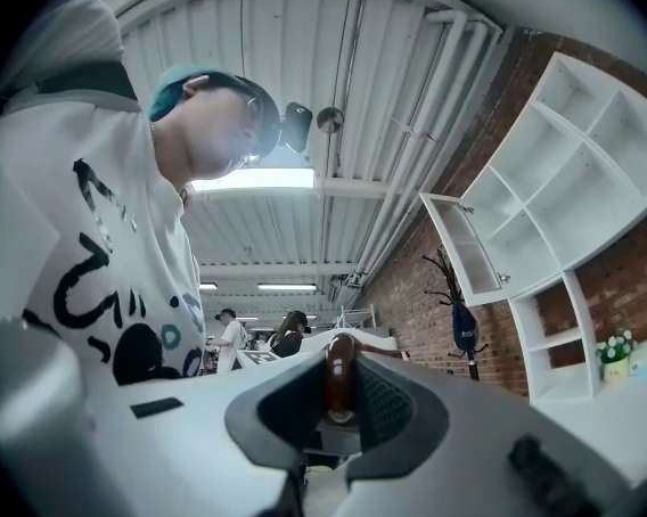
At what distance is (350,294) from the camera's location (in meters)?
3.89

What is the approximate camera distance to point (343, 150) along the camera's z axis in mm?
1638

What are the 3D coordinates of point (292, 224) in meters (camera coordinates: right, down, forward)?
(-0.469, -0.501, 2.549)

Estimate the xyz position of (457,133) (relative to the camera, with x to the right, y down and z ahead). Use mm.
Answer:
(1082, -1063, 1016)

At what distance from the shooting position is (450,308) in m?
1.28

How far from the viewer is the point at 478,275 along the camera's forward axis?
0.59 m

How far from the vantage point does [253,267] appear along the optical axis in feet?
11.13

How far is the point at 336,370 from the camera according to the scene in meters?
0.09

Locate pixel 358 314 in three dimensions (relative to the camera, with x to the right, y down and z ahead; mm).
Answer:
(698, 1151, 3348)

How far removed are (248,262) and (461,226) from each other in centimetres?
344.5

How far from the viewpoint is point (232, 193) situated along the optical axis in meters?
1.66

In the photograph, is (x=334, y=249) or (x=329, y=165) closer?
(x=329, y=165)

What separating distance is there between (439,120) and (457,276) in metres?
1.25

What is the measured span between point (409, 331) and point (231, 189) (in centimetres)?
262.0

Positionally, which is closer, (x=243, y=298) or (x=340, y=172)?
(x=340, y=172)

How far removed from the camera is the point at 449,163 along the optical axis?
1.26 meters

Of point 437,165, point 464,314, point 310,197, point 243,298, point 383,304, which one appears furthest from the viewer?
point 243,298

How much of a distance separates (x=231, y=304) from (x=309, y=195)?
11.785 feet

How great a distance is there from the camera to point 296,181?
1509 millimetres

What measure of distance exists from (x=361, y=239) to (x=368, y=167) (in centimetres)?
131.2

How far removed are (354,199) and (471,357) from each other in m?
2.04

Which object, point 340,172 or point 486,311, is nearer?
point 486,311

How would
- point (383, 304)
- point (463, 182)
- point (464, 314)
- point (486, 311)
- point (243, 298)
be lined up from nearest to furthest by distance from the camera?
point (464, 314) < point (486, 311) < point (463, 182) < point (383, 304) < point (243, 298)
